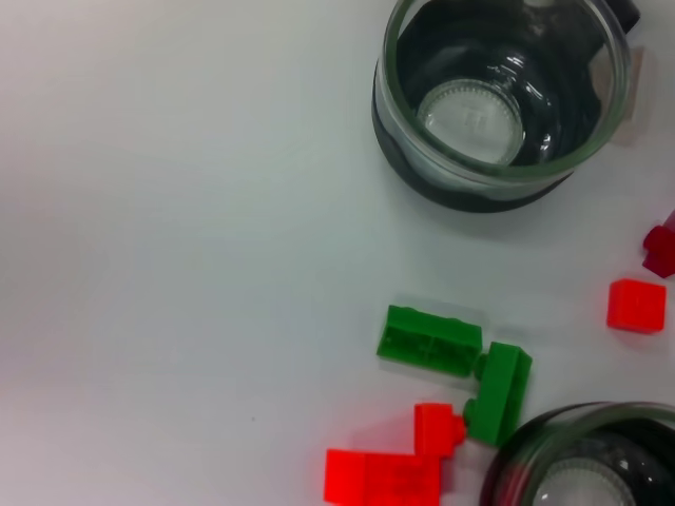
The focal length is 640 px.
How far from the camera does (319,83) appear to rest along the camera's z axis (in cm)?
24.2

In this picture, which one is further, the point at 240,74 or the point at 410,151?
the point at 240,74

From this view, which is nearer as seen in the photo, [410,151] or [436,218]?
[410,151]

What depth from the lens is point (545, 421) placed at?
0.681 ft

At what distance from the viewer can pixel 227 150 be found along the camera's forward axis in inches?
9.17

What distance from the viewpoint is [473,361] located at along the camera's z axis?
21.7cm

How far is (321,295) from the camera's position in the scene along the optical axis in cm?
22.2

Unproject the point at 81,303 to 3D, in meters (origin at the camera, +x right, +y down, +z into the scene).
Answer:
(-0.088, 0.016, 0.215)

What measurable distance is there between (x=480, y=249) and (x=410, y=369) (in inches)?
1.99

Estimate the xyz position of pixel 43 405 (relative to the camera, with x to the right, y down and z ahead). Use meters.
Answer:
(-0.096, 0.048, 0.206)

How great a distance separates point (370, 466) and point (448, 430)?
3.1cm

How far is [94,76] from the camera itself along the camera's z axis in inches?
9.29

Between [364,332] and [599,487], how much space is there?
0.300 feet

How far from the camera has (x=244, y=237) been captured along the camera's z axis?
22.5cm

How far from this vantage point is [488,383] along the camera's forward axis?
0.21m

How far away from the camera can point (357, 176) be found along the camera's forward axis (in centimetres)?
23.4

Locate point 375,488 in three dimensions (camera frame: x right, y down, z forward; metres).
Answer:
(0.010, 0.070, 0.192)

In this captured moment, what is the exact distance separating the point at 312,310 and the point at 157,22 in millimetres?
124

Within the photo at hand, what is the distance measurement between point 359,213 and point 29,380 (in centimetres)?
12.3

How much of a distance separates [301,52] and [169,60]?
4.9 centimetres
